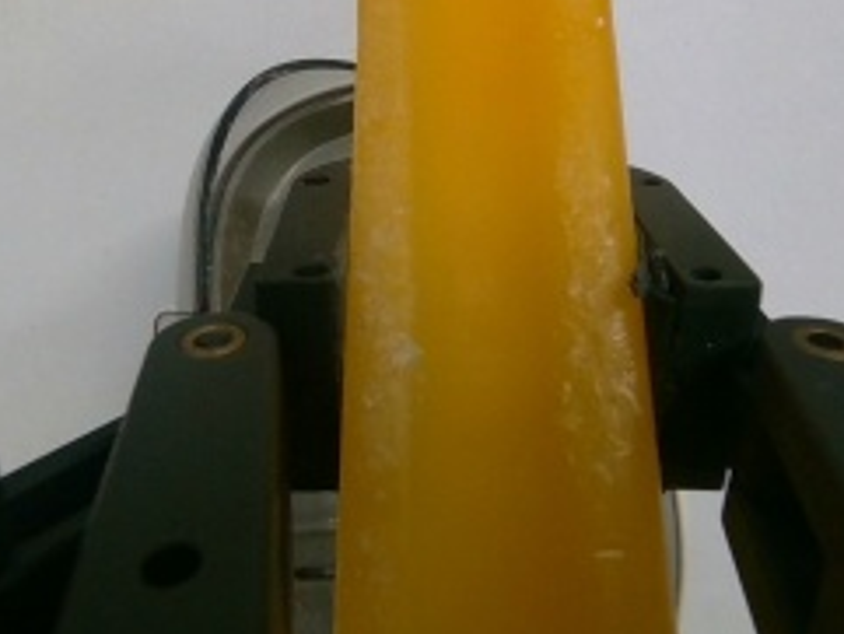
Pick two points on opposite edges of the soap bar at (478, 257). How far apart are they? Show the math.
Actual span ~ 3.1 cm
Endpoints: (348, 257), (635, 257)
Span in the image = 635 - 348 = 287 px
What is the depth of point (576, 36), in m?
0.092
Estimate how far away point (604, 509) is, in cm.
7.4
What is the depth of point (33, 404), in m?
0.167
